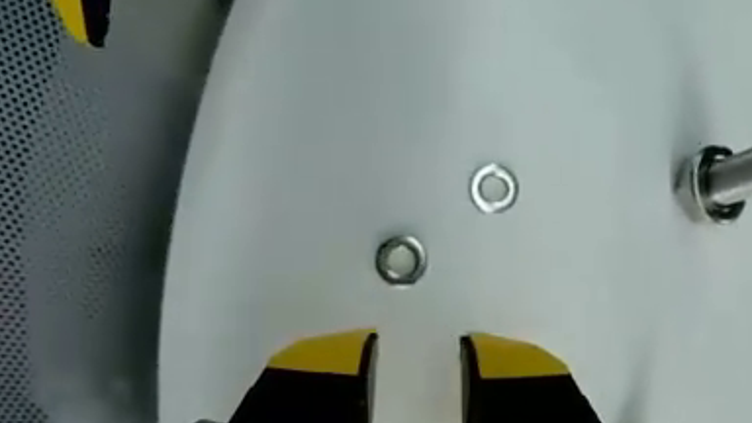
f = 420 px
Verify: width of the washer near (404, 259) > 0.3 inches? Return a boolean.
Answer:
true
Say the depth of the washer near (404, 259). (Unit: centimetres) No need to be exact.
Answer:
about 15 centimetres
